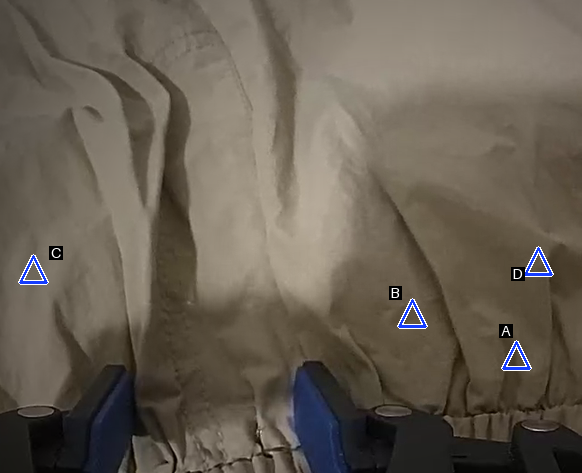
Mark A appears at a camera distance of 6.7 in.
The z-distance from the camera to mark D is 7.2 in.
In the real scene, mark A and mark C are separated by 5.2 in, point to point.
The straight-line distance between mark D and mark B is 1.6 in.
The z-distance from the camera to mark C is 6.9 in.
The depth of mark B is 7.0 in.
